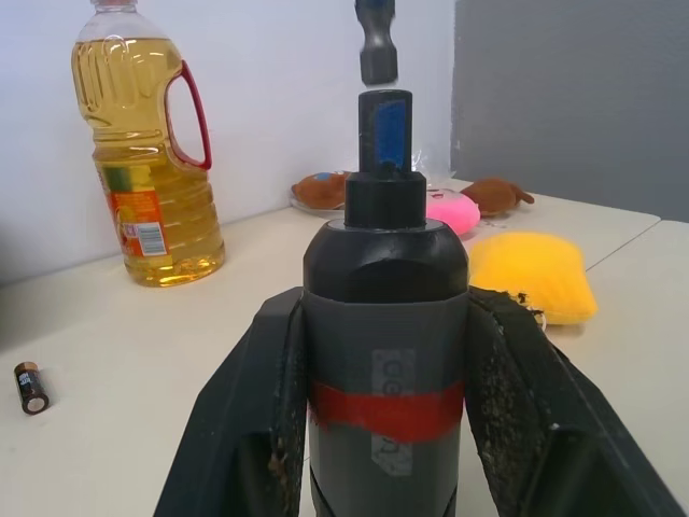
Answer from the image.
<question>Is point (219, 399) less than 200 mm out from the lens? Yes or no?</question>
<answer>yes</answer>
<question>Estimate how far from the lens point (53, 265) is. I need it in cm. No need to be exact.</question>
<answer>~45 cm</answer>
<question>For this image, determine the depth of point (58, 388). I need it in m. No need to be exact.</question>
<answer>~0.27 m</answer>
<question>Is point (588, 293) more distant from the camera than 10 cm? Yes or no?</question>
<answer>yes</answer>
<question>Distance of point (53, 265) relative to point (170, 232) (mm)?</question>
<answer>~167 mm</answer>
